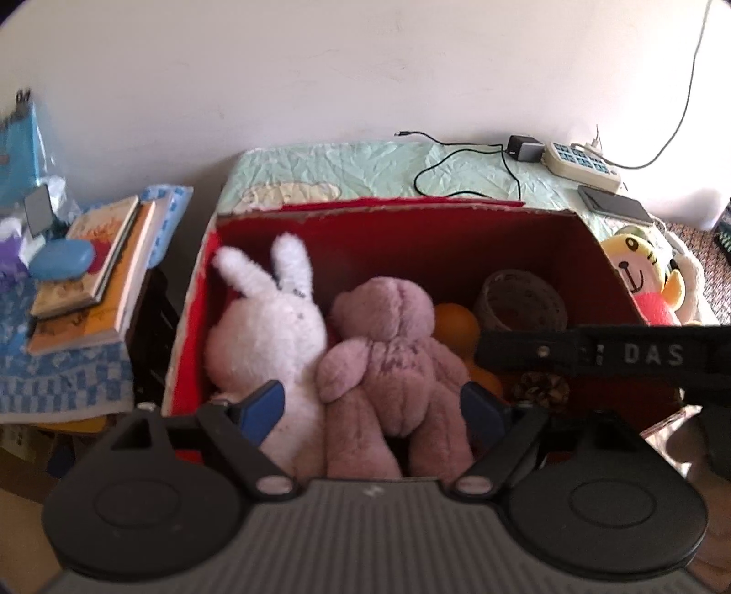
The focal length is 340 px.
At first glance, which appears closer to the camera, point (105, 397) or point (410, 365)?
point (410, 365)

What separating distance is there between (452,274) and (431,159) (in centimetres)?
33.3

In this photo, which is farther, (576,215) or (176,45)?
(176,45)

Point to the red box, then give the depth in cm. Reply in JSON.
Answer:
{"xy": [607, 274], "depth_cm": 22.2}

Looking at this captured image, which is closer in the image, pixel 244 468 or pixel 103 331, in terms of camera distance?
pixel 244 468

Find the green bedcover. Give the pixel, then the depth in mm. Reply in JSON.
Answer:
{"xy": [365, 160], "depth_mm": 523}

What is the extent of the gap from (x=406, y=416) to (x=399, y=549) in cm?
12.8

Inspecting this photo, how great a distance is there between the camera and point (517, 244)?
0.271 m

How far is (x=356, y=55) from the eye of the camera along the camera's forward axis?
17.39 inches

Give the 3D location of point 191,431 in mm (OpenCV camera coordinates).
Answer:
(-54, 37, 83)

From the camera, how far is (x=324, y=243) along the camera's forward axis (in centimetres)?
24.4

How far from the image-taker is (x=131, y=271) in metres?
0.356

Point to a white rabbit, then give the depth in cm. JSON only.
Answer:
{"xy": [265, 334], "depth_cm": 17.8}

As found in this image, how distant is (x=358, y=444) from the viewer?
156 mm

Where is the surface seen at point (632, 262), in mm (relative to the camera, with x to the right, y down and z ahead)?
(279, -47, 295)

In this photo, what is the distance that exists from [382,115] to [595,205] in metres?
0.409

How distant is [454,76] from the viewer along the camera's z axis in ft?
1.593

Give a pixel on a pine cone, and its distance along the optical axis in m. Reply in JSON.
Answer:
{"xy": [541, 389], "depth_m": 0.253}

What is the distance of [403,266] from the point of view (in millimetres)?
274

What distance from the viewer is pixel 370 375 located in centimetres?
18.3

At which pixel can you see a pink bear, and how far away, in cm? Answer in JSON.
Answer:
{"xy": [388, 352], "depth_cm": 19.5}

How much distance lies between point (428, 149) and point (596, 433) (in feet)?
1.894
